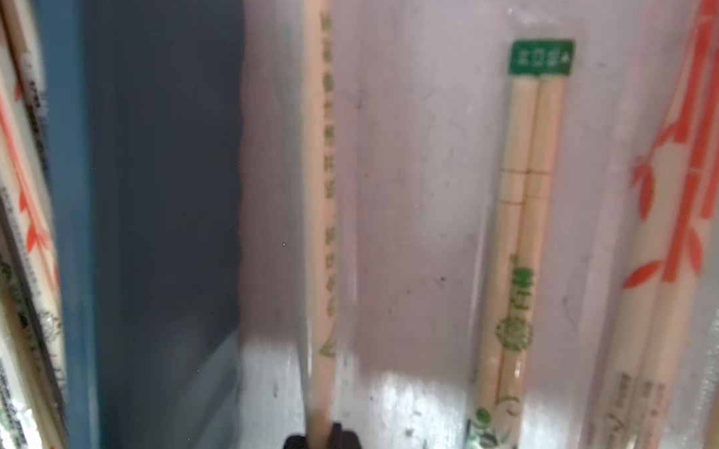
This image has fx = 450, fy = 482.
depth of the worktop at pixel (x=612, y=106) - 3.6 in
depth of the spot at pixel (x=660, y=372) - 4.0 in
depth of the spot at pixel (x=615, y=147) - 3.7 in
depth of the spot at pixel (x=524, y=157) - 3.8 in
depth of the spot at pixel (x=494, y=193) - 4.0 in
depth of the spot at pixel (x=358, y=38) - 3.9 in
